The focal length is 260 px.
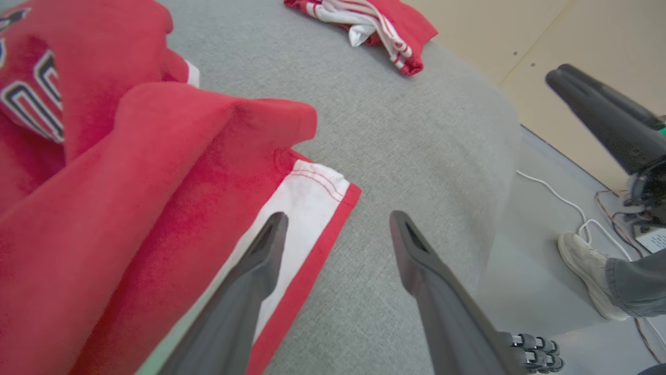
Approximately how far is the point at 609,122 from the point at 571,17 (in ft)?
3.843

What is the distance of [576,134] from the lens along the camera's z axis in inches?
43.65

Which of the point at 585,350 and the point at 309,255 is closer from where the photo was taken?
the point at 309,255

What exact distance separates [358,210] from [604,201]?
1422 millimetres

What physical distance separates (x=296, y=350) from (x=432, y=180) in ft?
0.523

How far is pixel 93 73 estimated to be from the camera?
9.0 centimetres

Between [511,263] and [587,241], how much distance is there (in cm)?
40.8

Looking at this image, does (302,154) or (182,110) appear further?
(302,154)

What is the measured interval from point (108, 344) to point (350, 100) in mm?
216

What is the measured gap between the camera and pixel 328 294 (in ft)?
0.425

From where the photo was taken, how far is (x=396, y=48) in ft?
0.900

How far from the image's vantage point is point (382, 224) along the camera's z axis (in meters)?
0.165

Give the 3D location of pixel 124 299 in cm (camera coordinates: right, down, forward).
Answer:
(-8.4, 4.8, 9.8)

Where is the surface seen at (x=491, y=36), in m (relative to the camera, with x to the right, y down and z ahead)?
(0.669, -0.607, 1.057)

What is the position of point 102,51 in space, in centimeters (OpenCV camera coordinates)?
(-8.8, -4.9, 9.2)

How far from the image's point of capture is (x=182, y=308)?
0.107 m

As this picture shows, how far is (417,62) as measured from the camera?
0.917ft

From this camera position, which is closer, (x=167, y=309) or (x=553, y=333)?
(x=167, y=309)

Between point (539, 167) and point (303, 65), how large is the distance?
1.206 metres

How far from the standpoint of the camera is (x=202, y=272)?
115 millimetres

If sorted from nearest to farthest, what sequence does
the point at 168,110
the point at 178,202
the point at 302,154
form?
the point at 168,110, the point at 178,202, the point at 302,154

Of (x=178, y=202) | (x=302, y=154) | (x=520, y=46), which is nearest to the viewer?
(x=178, y=202)

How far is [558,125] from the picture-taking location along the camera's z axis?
3.712ft
